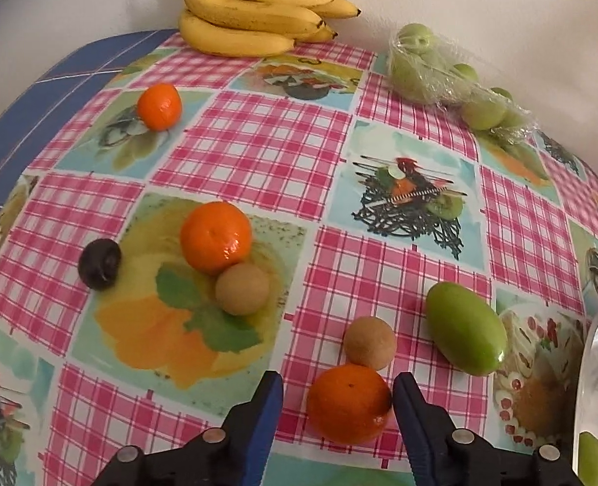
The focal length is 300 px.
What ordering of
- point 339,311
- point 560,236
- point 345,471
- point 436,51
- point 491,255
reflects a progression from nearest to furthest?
point 345,471
point 339,311
point 491,255
point 560,236
point 436,51

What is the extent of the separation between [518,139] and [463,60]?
0.144m

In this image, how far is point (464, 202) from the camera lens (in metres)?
0.211

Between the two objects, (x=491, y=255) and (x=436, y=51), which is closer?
(x=491, y=255)

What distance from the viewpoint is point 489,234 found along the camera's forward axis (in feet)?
0.654

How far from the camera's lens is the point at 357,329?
0.132 meters

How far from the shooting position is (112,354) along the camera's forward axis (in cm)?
13.1

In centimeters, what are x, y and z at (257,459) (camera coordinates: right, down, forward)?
(-1.3, 5.6, 6.4)

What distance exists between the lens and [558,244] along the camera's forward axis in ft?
0.682

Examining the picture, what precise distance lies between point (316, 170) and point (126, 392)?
0.181 m

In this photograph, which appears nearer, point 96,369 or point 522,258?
point 96,369

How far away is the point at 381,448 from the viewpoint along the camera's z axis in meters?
0.118

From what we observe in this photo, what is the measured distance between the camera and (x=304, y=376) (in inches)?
5.34

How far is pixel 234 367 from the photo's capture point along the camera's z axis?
0.443 ft

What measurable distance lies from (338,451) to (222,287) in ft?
0.315

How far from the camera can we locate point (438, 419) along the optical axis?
7.3cm

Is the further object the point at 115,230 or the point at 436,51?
the point at 436,51

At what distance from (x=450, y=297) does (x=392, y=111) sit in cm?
20.0

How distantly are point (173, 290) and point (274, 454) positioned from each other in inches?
3.91

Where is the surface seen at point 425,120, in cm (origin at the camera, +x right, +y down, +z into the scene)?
(11.9, -12.7, 26.3)

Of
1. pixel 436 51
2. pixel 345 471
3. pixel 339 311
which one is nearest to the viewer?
pixel 345 471

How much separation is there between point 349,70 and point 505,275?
0.899 feet

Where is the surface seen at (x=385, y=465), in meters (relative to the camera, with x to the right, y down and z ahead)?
(0.040, 0.107, 0.113)
